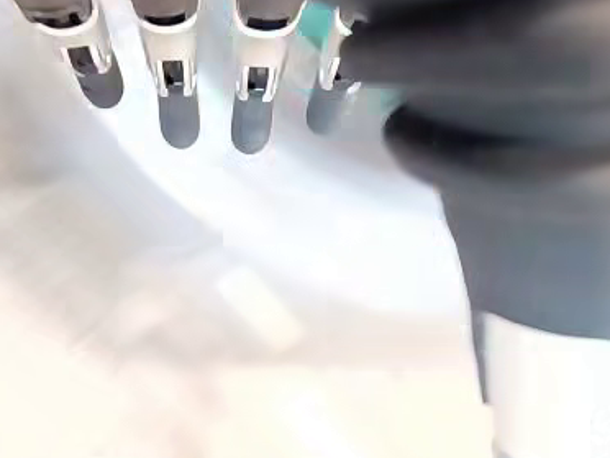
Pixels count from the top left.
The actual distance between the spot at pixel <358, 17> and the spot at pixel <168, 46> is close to 9 cm.
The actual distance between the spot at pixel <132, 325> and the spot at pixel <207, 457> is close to 16 cm.
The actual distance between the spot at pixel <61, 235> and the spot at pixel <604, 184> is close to 52 cm.
